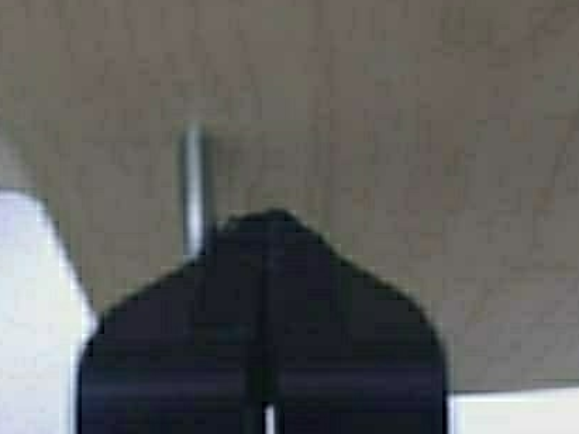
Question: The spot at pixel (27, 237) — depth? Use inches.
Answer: 28.1 in or so.

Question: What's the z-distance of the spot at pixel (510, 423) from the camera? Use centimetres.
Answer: That's 61.2 cm.

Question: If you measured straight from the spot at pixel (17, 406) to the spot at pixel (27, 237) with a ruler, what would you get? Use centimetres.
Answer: About 14.2 cm, straight-line.

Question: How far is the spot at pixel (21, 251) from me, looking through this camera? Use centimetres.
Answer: 70.7 cm from the camera.

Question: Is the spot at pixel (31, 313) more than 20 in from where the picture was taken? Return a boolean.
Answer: True

